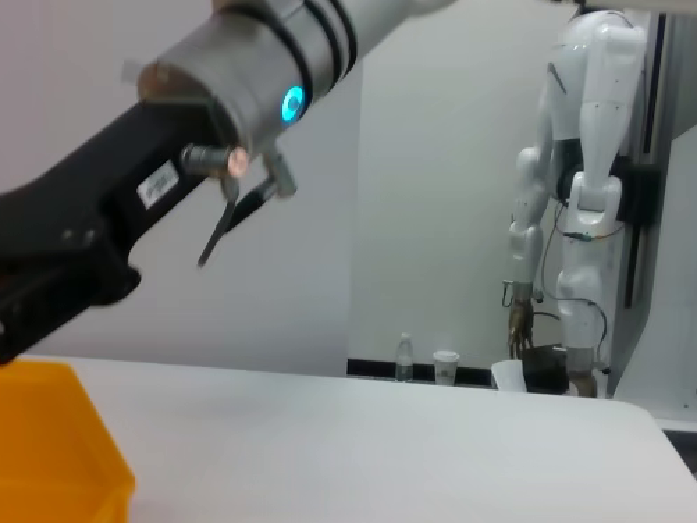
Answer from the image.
Guess how far the spot at pixel (541, 313) is from the lens. Report lengths in metres. Roughly is fine. -> Close to 2.4 meters.
Range to the spot at pixel (305, 130) (metres)? Roughly is fine. -> 0.8 meters, roughly.
What's the depth to the spot at pixel (47, 135) (metres)? Roughly is fine. -> 0.8 meters from the camera.
The spot at pixel (687, 313) — depth (metres)? Roughly is fine. -> The depth is 1.9 meters.
Tell me how far into the scene the spot at pixel (374, 322) sits, measured from the camera. Report lengths in metres. Roughly is fine. -> About 2.8 meters from the camera.
Okay, how far behind the spot at pixel (213, 270) does the spot at pixel (482, 262) sit (metres)? Roughly is fine. -> Around 1.9 meters deeper.
